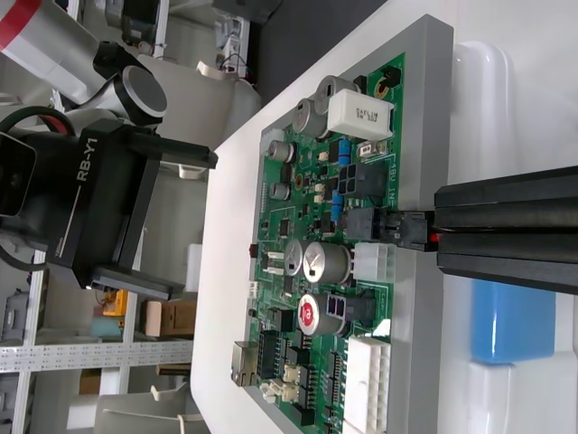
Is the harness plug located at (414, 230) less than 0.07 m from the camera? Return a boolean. False
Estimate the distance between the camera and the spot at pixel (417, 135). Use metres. About 0.129 m
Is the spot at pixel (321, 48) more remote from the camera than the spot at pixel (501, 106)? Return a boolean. True
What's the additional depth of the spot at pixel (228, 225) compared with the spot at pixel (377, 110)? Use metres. About 0.706 m
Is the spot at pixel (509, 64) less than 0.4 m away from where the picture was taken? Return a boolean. True
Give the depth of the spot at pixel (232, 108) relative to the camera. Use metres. About 1.918 m
